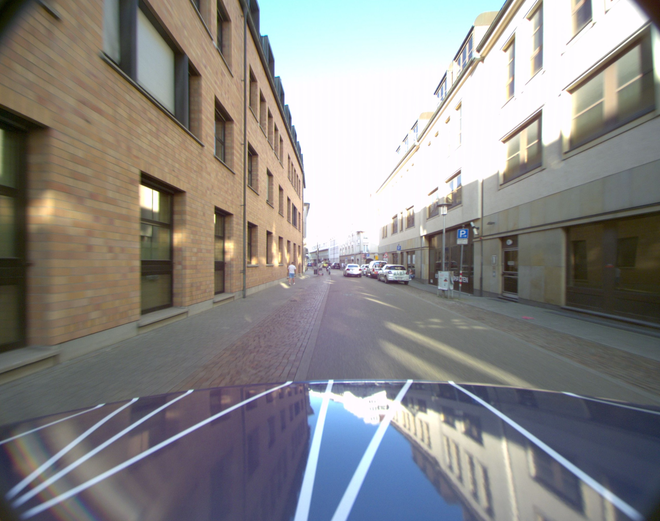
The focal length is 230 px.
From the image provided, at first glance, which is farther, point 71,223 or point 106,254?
point 106,254

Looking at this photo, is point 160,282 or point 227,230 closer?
point 160,282

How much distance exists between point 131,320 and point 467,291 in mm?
15217

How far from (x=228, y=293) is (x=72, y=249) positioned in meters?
5.81

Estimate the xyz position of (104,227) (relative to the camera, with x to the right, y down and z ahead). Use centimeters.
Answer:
(-403, -59, 421)

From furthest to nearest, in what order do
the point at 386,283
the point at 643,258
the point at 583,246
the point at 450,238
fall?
the point at 386,283 → the point at 450,238 → the point at 583,246 → the point at 643,258

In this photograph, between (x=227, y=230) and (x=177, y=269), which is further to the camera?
(x=227, y=230)

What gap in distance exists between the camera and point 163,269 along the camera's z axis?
6187 millimetres

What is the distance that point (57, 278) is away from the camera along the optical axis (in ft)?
11.4

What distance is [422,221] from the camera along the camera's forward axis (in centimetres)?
1969

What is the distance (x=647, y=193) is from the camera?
5.34 meters

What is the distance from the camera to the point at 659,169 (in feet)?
16.8

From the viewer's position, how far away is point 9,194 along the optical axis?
322 cm

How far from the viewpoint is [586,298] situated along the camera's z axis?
22.1 ft

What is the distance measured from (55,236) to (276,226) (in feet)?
41.9

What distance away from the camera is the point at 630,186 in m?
5.64

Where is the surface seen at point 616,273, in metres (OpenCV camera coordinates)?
(7.64, 0.34, 6.18)

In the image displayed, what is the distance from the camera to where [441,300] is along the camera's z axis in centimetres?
1097

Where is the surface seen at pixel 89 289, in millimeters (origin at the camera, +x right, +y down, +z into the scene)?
(-4013, 482, 3918)

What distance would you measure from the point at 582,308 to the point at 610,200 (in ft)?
10.1

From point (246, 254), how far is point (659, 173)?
12.5 metres

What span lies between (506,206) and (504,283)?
3354 millimetres

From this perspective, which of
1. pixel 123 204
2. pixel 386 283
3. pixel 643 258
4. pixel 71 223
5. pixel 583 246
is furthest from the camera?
pixel 386 283
